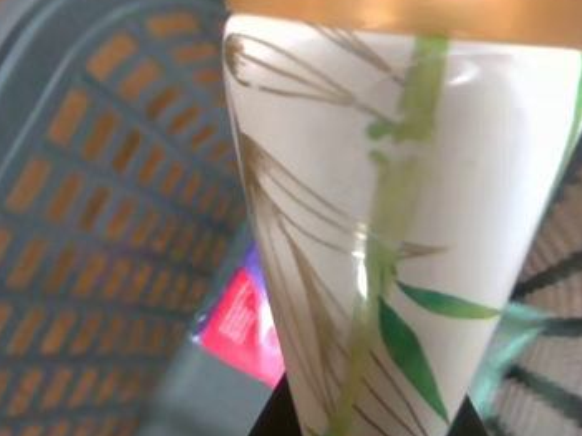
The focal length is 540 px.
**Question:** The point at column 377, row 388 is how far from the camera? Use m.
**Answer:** 0.06 m.

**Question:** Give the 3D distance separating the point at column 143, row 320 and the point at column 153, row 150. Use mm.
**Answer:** 132 mm.

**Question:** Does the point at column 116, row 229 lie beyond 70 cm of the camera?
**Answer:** No.

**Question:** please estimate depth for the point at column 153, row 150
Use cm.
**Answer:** 31 cm.

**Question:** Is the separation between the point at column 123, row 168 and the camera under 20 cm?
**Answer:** No.

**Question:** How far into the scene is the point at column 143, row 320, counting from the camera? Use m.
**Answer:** 0.38 m.

